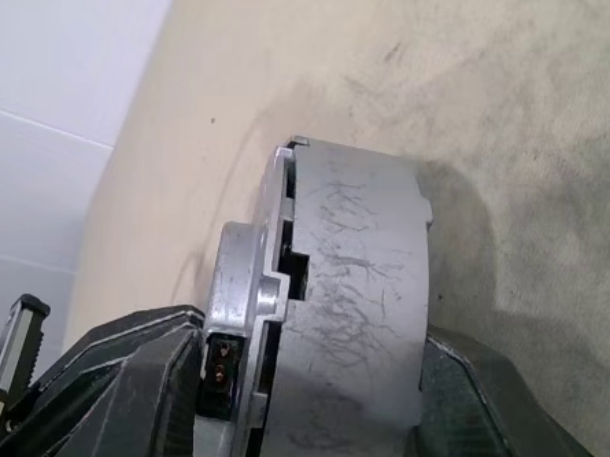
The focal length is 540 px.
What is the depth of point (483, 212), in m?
0.105
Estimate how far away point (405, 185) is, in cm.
10.9
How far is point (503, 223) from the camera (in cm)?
10.1
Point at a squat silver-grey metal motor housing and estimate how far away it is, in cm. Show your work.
Pixel: (321, 286)
Edge pixels: (241, 347), (421, 354)
Apparent size = sqrt((421 - 241)^2 + (354 - 347)^2) = 180 px
Real size: about 3.0 cm
Distance = focal length * real size / apparent size = 540 * 3.0 / 180 = 9.0 cm
